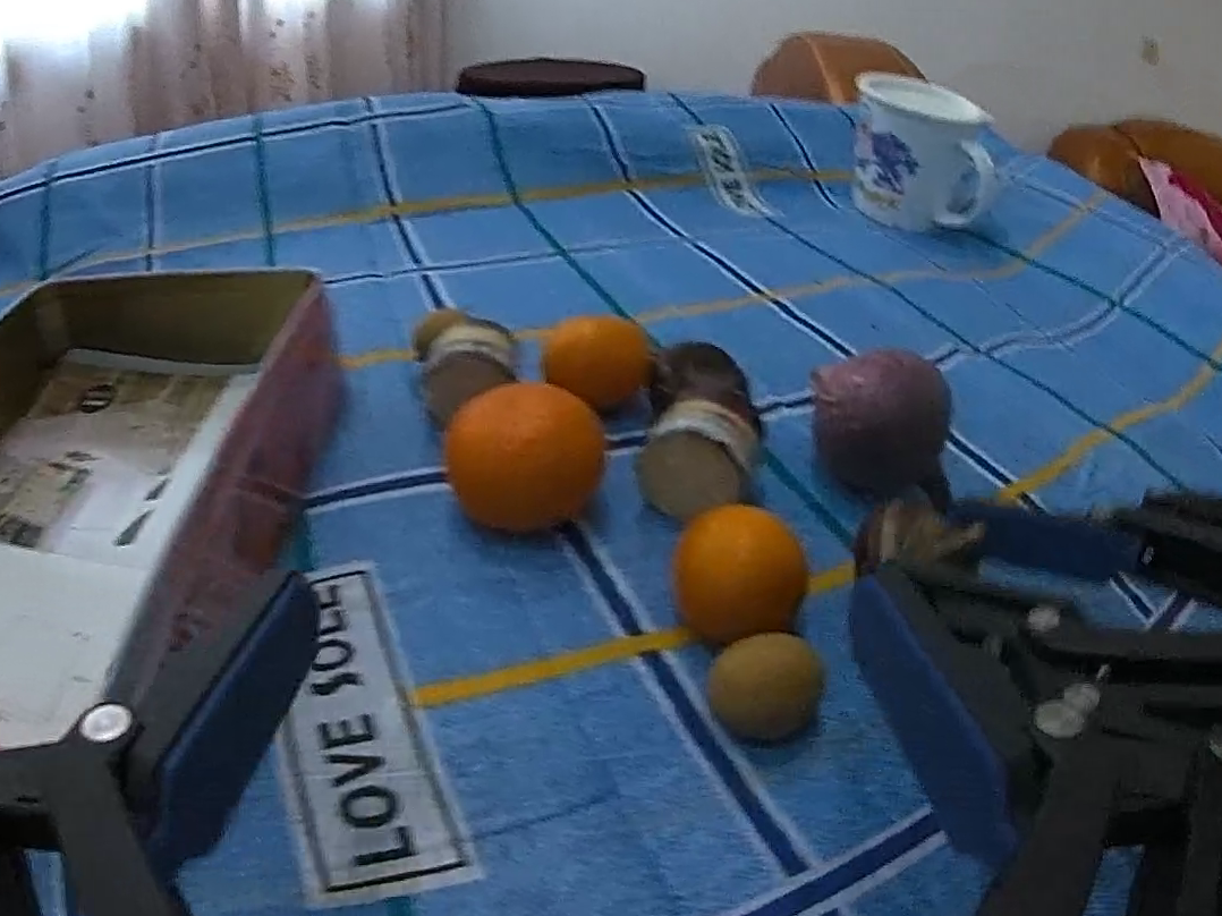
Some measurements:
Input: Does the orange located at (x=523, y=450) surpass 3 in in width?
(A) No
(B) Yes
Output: (A) No
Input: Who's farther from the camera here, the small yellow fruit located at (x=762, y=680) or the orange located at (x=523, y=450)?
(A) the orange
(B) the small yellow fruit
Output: (A) the orange
